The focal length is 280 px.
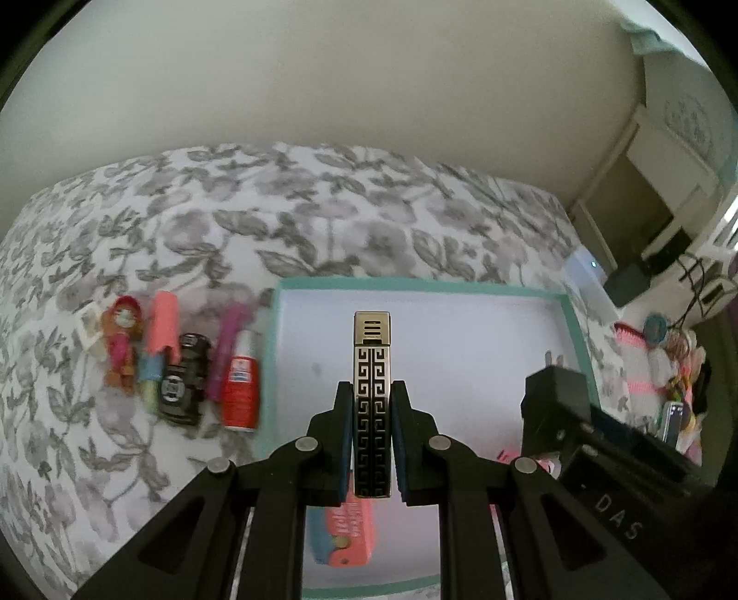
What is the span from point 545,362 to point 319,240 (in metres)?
0.259

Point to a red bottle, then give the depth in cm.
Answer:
(241, 383), 18.2 cm

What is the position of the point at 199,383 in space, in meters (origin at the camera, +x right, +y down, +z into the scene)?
(-0.126, 0.050, 0.181)

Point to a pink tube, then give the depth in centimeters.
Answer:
(162, 333), 16.3 centimeters

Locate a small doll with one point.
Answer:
(121, 342)

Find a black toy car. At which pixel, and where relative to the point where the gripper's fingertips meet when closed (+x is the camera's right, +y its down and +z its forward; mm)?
(185,379), offset (-131, 10, 39)

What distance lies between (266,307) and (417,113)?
1.214ft

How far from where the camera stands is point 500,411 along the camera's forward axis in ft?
0.707

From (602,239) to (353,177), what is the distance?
0.460 meters

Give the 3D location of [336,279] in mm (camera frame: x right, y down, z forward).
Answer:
(-24, -30, 219)

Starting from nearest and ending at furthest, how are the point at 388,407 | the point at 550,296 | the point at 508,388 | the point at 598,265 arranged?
the point at 388,407, the point at 508,388, the point at 550,296, the point at 598,265

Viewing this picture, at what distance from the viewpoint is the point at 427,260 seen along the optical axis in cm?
28.0

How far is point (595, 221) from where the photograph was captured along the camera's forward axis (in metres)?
0.424

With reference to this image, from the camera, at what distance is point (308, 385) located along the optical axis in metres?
0.205

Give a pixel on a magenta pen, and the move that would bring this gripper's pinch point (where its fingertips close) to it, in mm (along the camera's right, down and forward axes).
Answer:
[226,351], offset (-107, -9, 66)

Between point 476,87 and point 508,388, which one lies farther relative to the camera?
point 476,87

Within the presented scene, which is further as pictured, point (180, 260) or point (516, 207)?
point (516, 207)

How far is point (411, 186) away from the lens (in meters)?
0.337

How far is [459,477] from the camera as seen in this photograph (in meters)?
0.066

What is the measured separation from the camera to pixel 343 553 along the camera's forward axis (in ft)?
0.442

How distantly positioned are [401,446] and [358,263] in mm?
204

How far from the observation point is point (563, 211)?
1.318 ft
